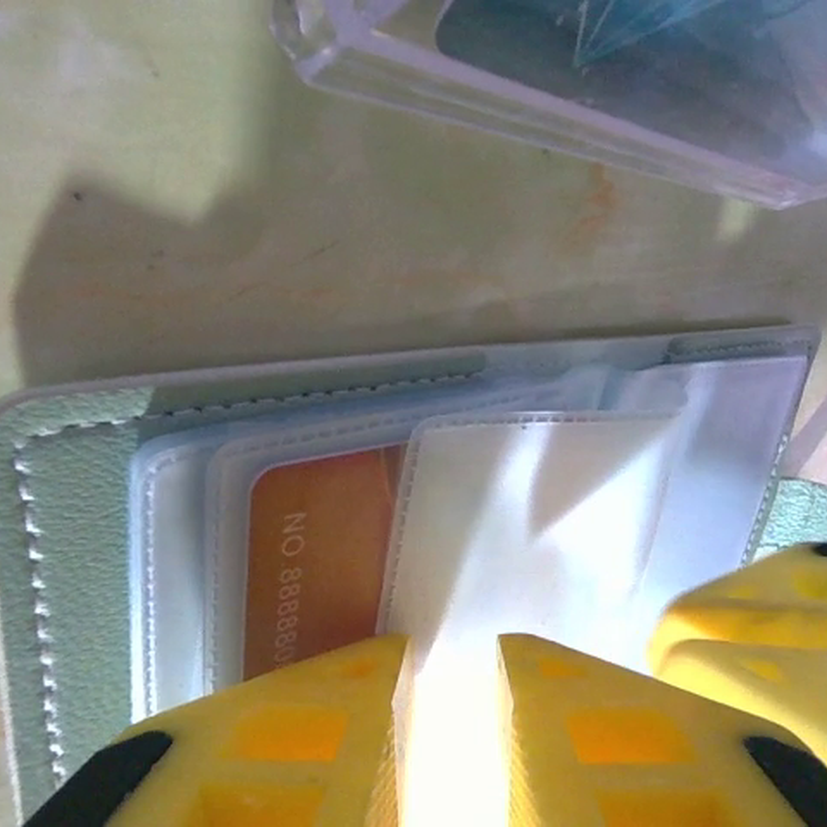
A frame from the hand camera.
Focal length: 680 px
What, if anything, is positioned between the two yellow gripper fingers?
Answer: A clear plastic sleeve
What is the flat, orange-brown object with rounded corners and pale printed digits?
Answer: It is a card.
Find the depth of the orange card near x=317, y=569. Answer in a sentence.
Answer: It's about 7.9 cm away.
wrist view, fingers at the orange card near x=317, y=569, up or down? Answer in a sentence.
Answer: That's a move up.
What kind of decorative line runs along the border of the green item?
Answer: A line of light-coloured stitching runs along its border.
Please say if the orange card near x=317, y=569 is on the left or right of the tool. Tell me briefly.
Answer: Should be left.
